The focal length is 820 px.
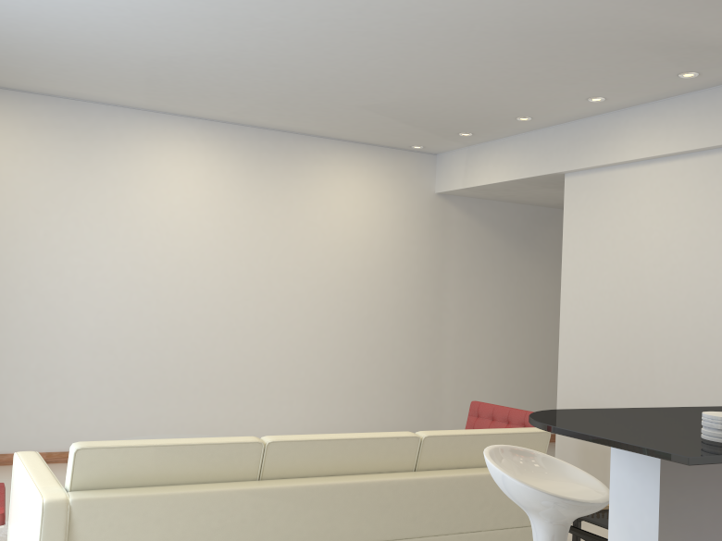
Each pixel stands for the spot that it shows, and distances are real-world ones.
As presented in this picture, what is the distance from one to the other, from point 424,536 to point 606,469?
3354mm

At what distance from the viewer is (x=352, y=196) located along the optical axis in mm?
8496

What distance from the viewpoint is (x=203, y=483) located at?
11.1 ft

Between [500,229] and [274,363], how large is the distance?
3.12 m

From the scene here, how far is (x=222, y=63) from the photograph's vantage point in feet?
19.3

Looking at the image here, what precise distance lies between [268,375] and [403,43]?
3902 mm

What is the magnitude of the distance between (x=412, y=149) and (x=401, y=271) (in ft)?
4.32

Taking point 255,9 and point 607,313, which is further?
point 607,313

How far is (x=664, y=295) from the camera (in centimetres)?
632

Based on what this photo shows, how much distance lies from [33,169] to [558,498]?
18.9 feet

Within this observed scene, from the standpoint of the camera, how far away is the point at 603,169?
6.93 m

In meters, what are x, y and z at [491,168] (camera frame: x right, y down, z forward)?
(1.30, -1.01, 8.13)

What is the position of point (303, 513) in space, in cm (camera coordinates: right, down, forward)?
(-25, 104, 350)

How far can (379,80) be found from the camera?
6154 mm

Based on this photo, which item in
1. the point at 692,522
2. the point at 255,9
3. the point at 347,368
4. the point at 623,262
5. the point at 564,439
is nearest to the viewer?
the point at 692,522

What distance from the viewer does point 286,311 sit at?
320 inches

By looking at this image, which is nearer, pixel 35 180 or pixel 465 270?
pixel 35 180

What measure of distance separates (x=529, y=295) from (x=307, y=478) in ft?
21.2

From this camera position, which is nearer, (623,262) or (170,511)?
(170,511)

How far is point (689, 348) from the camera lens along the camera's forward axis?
609 cm

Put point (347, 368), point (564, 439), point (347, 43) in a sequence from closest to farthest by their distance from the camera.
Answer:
point (347, 43) → point (564, 439) → point (347, 368)

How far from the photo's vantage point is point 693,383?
6038 mm

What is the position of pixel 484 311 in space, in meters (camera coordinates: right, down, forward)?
(1.39, 0.46, 9.29)
